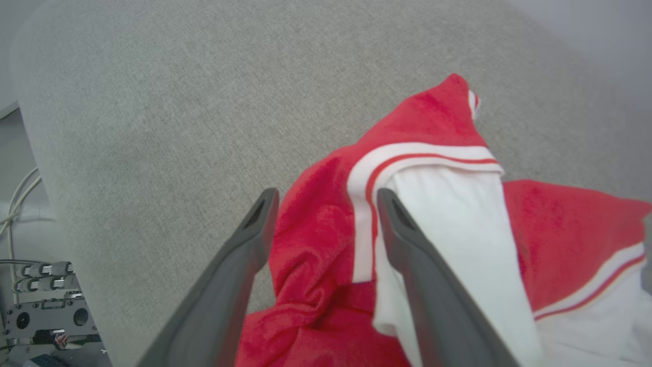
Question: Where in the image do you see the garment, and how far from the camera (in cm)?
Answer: column 316, row 239, 14.5 cm

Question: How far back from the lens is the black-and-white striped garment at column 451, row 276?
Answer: Black-and-white striped garment not visible

